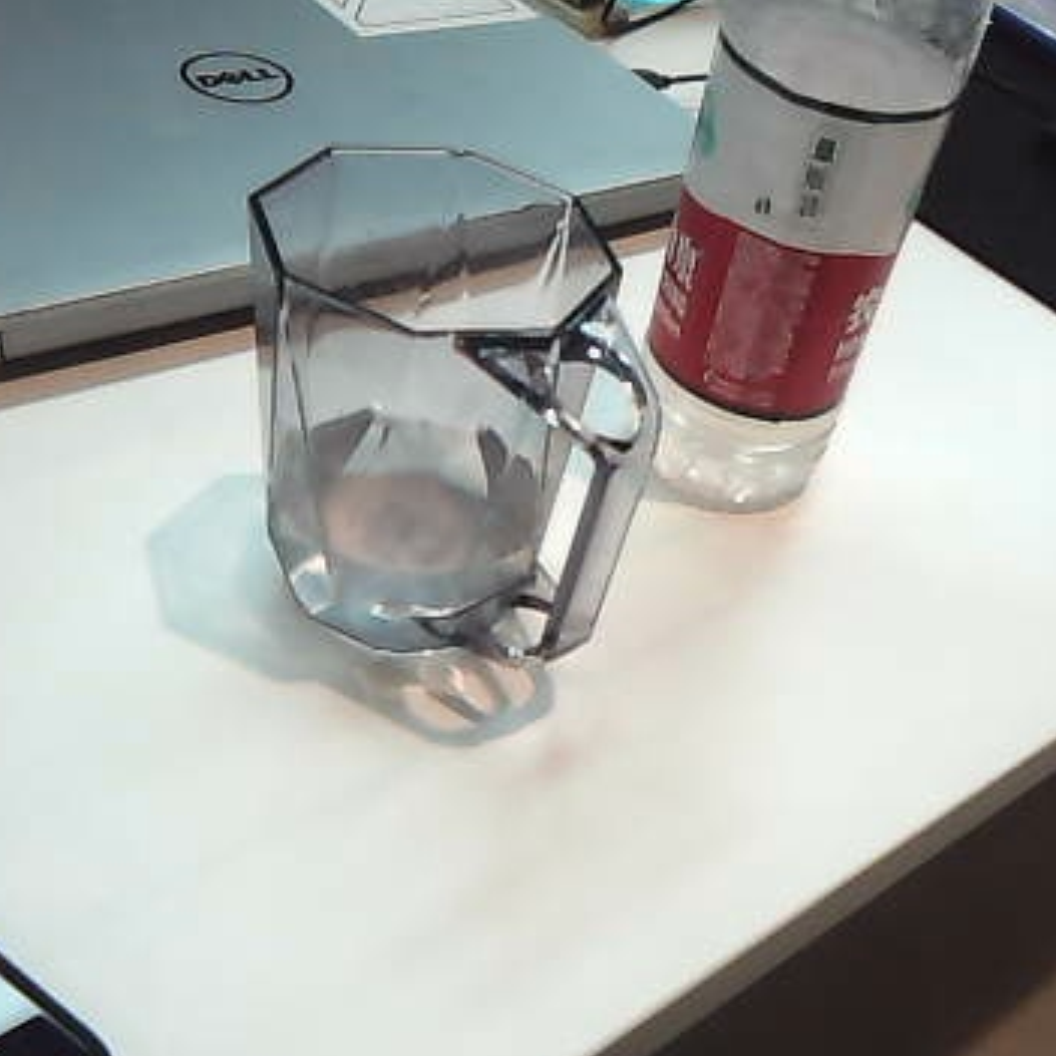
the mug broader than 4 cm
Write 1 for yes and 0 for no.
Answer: 1
